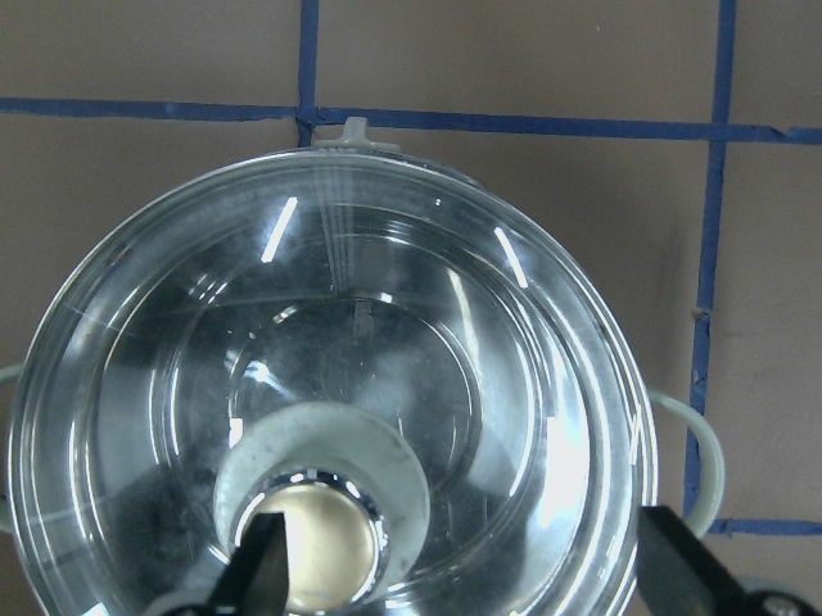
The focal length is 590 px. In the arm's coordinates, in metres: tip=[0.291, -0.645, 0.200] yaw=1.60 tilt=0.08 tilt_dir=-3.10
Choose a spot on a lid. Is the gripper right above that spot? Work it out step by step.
Lid: at (424, 321)
Going straight down, the gripper lands at: (438, 411)
Offset right in the picture ≈ -0.007 m
Offset up in the picture ≈ 0.048 m
Picture right, in the arm's axes = (cos(yaw), sin(yaw)) = (cos(1.60), sin(1.60)) = (-0.029, 1.000)
Picture up, in the arm's axes = (-sin(yaw), cos(yaw)) = (-1.000, -0.029)
Move = offset right × picture right + offset up × picture up = -0.007 × (-0.029, 1.000) + 0.048 × (-1.000, -0.029) = (-0.048, -0.008) m
Goal = tip + move = (0.291, -0.645) + (-0.048, -0.008) = (0.243, -0.653) m
Length of the move = √((-0.048)² + (-0.008)²) = 0.049 m
Lined up (within 0.02 m)? 0.049 ≥ 0.02, so no
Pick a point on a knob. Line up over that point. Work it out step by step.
Knob: at (315, 546)
Going straight down, the gripper lands at: (438, 411)
Offset right in the picture ≈ -0.039 m
Offset up in the picture ≈ -0.007 m
Picture right, in the arm's axes = (cos(yaw), sin(yaw)) = (cos(1.60), sin(1.60)) = (-0.029, 1.000)
Picture up, in the arm's axes = (-sin(yaw), cos(yaw)) = (-1.000, -0.029)
Move = offset right × picture right + offset up × picture up = -0.039 × (-0.029, 1.000) + (-0.007) × (-1.000, -0.029) = (0.008, -0.039) m
Goal = tip + move = (0.291, -0.645) + (0.008, -0.039) = (0.299, -0.684) m
Length of the move = √(0.008² + (-0.039)²) = 0.040 m
Already lined up (within 0.02 m)? 0.040 ≥ 0.02, so no
